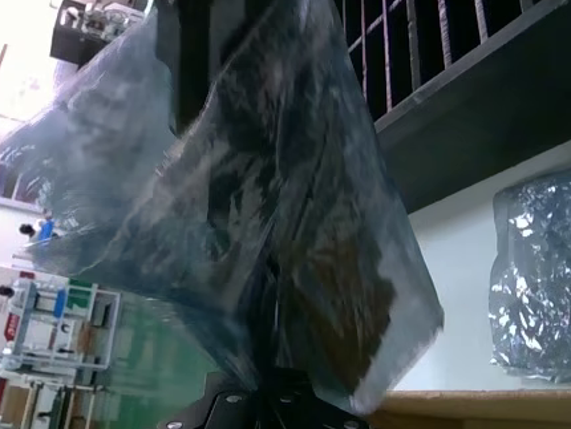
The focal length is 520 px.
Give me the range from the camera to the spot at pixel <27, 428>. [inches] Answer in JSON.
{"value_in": 219.9}
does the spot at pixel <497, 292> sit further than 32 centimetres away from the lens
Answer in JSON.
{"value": true}
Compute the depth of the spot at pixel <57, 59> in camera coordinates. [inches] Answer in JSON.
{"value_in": 308.4}
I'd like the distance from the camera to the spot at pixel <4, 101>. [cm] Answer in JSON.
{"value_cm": 755.5}
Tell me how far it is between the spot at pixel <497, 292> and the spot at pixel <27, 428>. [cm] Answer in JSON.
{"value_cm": 633.8}
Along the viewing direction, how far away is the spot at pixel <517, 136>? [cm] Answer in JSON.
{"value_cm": 46.8}
